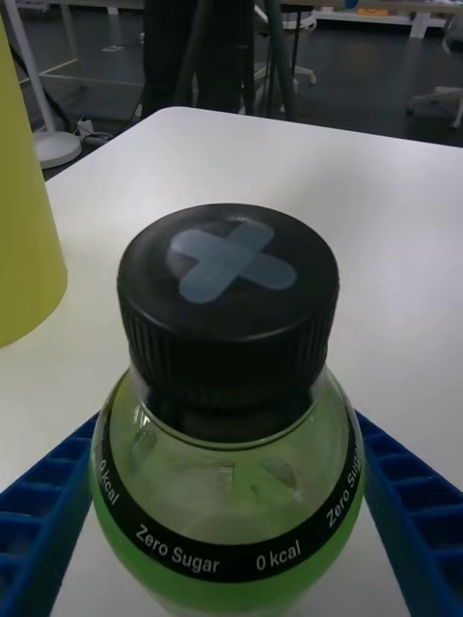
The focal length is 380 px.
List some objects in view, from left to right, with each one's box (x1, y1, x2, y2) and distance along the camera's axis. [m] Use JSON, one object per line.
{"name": "yellow cylinder", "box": [0, 17, 67, 348], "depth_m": 0.296}
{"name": "white lamp stand", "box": [5, 0, 82, 169], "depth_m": 2.227}

